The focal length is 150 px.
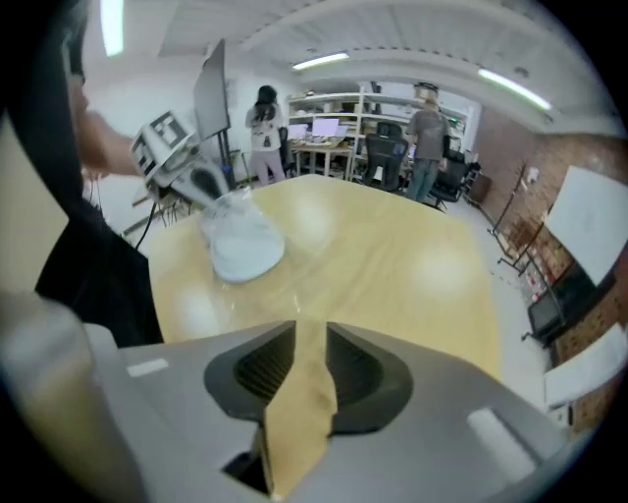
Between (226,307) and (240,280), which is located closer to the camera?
(226,307)

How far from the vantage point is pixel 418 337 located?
0.115 meters

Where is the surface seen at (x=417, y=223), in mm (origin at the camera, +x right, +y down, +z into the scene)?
(234, -57, 289)

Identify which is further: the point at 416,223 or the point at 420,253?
the point at 416,223

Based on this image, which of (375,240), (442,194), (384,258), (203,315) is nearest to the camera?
(203,315)

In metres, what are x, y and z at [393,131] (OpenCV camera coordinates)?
(0.846, -1.228, 1.189)

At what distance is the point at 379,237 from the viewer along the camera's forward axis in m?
0.245

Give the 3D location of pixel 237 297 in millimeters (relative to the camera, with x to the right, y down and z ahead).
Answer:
(-81, 52, 146)

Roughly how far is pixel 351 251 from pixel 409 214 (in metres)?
0.228

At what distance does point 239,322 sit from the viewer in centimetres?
12.5

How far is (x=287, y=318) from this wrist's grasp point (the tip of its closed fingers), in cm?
3.5

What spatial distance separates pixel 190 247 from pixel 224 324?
166 mm

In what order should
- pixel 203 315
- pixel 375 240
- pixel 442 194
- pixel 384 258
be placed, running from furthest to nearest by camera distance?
pixel 442 194 > pixel 375 240 > pixel 384 258 > pixel 203 315

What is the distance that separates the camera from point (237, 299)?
0.145 m

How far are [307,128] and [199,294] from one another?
3.576 meters

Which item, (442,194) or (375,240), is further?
(442,194)

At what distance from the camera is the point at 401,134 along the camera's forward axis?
3.879ft

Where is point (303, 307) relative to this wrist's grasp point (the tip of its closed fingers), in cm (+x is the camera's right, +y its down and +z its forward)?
(-0.2, 0.6, 3.8)

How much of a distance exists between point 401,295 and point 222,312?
7.83 inches

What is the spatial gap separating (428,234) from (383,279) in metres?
0.184

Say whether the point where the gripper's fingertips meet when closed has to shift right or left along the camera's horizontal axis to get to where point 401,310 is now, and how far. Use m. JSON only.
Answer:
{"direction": "right", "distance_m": 0.103}

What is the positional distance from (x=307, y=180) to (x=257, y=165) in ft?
5.296

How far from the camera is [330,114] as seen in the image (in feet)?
7.883

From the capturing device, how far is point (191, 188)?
18.5 cm

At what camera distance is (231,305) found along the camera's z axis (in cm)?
13.8

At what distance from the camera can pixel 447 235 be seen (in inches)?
10.24
